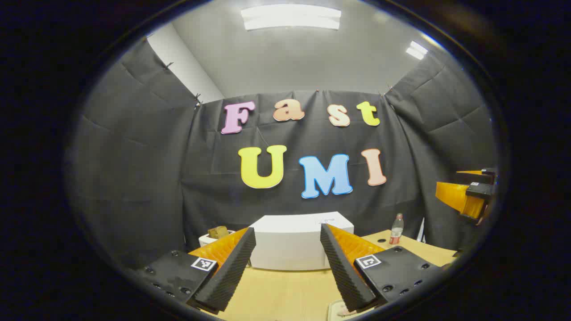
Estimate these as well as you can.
Operator: Which object lies further away from the lens, the spot at (208, 146) or the spot at (179, 213)?
Robot: the spot at (208, 146)
Operator: How far into the scene is the spot at (329, 78), counting from the camera?
Robot: approximately 2.150 m
Operator: is the spot at (299, 128) nearer to camera compared to the spot at (248, 71)
Robot: yes
Operator: The spot at (212, 160) is how far from the camera?
Robot: approximately 1.014 m
Operator: The spot at (208, 146) from the spot at (212, 160), distance?
Robot: approximately 0.158 m
Operator: I need to know: is the spot at (171, 215) over 2 m from the camera?
Robot: no
Operator: Measure the straight-line distance from the spot at (179, 213) to the spot at (171, 215).
Robot: approximately 0.078 m
